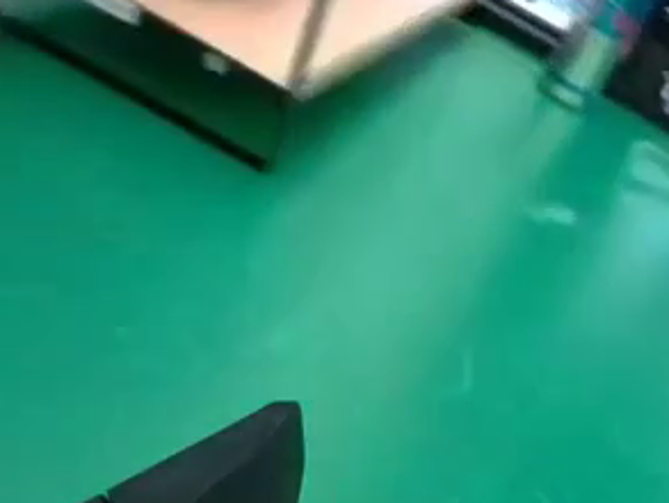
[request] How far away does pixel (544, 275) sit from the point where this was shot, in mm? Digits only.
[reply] 393
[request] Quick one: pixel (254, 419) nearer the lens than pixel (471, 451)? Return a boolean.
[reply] True
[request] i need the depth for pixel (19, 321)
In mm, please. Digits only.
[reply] 253
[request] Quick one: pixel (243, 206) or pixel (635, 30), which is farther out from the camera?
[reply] pixel (635, 30)
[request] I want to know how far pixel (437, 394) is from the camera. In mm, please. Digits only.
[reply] 290
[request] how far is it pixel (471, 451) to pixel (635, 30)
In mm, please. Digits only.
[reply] 462
